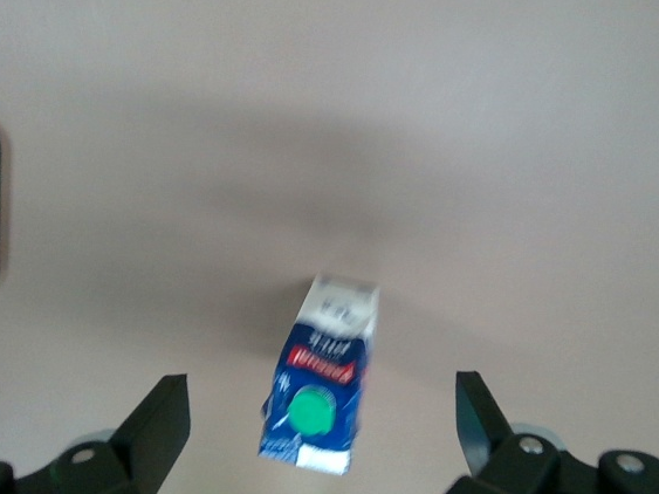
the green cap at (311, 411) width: 3.9 cm
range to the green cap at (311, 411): 36.4 cm
